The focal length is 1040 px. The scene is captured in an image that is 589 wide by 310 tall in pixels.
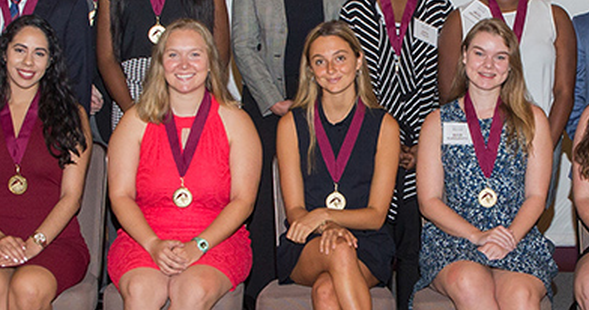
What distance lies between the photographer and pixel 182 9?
13.1ft

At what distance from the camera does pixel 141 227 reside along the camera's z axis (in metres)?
3.48

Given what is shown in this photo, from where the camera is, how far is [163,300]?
3368 mm

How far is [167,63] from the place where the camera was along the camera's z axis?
352cm

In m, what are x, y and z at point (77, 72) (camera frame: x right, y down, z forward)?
(-0.81, -0.31, 4.11)

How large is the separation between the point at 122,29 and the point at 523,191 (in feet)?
5.36

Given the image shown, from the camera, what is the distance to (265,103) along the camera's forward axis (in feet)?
13.3

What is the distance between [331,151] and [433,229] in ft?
1.42

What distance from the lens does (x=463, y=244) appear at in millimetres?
3385

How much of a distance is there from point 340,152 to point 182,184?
527mm

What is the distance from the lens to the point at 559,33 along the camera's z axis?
3.82 meters

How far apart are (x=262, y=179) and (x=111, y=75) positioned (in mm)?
682

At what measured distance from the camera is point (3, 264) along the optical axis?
11.5 feet

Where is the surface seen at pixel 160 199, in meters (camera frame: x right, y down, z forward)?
(-0.44, 0.15, 3.55)

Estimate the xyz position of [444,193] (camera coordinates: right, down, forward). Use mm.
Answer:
(507, 131, 3523)

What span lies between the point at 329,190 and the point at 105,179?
84 centimetres

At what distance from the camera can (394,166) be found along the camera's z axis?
3506mm

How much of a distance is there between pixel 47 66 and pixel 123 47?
412 mm
